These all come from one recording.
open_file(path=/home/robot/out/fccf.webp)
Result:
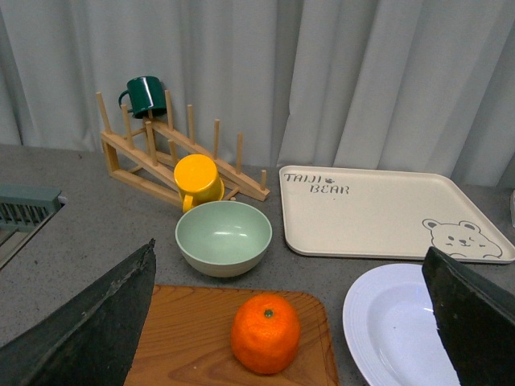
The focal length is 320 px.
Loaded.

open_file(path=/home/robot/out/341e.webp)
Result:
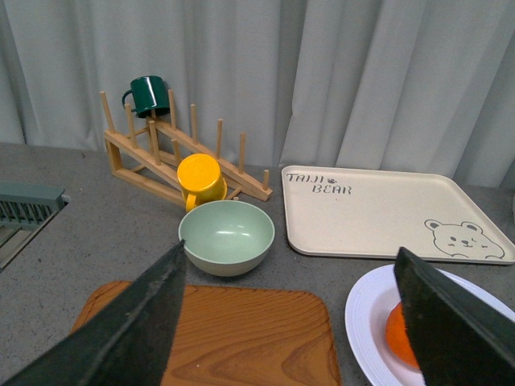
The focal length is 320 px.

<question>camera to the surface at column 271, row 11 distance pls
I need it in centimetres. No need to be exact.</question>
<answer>About 56 cm.</answer>
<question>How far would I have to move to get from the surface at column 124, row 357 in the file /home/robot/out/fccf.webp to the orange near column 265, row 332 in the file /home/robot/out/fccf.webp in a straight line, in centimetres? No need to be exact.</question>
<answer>About 25 cm.</answer>
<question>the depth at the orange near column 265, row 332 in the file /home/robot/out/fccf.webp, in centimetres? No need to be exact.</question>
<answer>About 31 cm.</answer>
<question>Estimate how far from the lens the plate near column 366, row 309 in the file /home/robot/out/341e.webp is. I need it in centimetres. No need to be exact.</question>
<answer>About 40 cm.</answer>
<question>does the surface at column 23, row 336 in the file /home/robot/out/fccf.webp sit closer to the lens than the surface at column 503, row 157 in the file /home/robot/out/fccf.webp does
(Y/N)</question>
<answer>Y.</answer>
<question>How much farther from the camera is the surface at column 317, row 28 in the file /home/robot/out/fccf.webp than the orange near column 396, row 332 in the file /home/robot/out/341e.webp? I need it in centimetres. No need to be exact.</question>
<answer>21 cm.</answer>
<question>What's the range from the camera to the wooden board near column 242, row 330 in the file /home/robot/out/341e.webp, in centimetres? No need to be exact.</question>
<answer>About 38 cm.</answer>
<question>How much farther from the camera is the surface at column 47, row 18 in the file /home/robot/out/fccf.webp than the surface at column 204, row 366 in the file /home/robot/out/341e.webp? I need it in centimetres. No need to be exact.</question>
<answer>27 cm.</answer>
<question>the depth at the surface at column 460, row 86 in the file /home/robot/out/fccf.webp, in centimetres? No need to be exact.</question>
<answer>About 62 cm.</answer>
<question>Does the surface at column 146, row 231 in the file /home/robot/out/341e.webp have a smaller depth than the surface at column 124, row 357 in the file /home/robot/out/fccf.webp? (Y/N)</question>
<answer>N.</answer>
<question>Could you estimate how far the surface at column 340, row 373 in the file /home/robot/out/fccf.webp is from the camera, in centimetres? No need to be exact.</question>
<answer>About 35 cm.</answer>
